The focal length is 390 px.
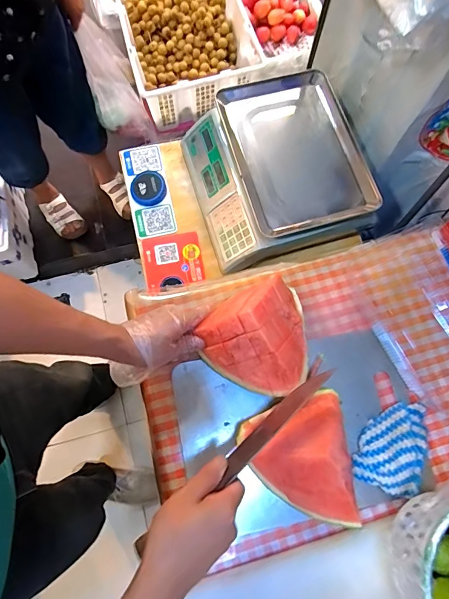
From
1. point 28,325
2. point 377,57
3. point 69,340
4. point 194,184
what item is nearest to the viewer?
point 28,325

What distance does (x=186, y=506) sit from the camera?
0.376 metres

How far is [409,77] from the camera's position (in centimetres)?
65.1

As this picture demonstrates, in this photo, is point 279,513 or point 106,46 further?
point 106,46

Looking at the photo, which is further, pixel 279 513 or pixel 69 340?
pixel 279 513

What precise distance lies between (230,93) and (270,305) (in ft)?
1.726

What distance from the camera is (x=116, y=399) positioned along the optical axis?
1380mm

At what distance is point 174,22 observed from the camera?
117.6cm

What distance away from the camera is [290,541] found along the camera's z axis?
0.515m

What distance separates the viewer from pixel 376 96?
744mm

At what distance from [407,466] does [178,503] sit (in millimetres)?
340

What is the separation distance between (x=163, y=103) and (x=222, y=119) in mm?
370

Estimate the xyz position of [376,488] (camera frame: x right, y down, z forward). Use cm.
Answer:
(21.3, 26.5, 54.4)

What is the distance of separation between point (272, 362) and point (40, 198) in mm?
1291

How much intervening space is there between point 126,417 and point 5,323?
1072mm

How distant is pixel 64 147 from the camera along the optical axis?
1.377m

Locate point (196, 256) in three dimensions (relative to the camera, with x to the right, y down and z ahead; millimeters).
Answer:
(-59, -92, 829)

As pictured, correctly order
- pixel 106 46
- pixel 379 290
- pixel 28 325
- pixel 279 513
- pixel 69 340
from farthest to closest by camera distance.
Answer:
1. pixel 106 46
2. pixel 379 290
3. pixel 279 513
4. pixel 69 340
5. pixel 28 325

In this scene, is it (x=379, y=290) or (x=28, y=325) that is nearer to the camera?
(x=28, y=325)

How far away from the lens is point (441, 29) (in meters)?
0.494

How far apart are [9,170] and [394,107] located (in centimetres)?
100.1

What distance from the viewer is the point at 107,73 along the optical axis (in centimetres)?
112.9

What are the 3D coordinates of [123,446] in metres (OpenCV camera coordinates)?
(-0.346, 0.502, 1.326)
